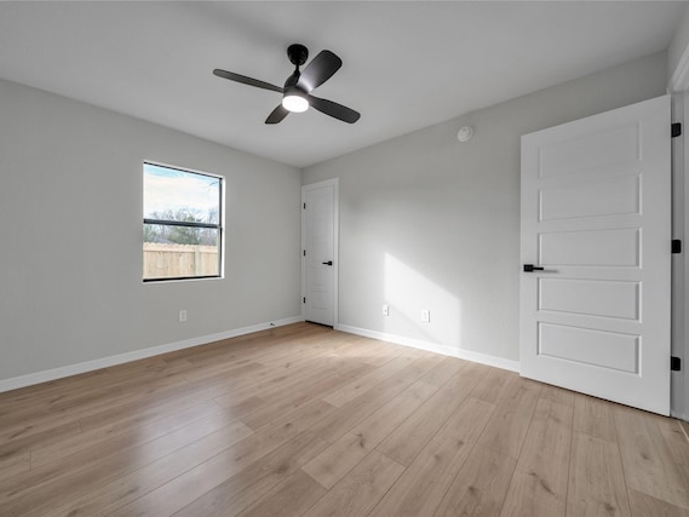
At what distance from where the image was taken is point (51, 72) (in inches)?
84.8

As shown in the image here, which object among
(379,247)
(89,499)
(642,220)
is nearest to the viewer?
(89,499)

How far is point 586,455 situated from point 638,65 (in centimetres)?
265

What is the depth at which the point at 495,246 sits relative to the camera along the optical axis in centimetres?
282

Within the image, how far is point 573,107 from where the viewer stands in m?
2.44

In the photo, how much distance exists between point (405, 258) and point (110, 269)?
121 inches

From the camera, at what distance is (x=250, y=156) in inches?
155

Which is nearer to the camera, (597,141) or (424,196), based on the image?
(597,141)

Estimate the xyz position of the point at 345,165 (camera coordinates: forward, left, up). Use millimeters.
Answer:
(4085, -7, 1303)

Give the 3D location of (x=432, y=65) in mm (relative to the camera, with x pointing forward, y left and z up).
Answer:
(2227, -660, 1451)

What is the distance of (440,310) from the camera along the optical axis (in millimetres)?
3174

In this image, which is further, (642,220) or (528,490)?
(642,220)

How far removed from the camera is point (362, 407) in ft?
6.82

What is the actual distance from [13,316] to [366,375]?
2952 millimetres

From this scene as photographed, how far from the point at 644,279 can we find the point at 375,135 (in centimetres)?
271

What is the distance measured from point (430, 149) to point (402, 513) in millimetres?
3128

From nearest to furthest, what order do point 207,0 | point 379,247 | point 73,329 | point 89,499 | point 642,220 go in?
point 89,499
point 207,0
point 642,220
point 73,329
point 379,247

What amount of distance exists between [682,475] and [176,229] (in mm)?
4265

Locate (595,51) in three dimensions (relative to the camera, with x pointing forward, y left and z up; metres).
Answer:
(2.11, -1.74, 1.45)

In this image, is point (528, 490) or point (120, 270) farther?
point (120, 270)

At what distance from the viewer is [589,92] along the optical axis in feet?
7.80

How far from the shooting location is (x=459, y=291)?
3.03 metres

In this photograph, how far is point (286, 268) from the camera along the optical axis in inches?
176
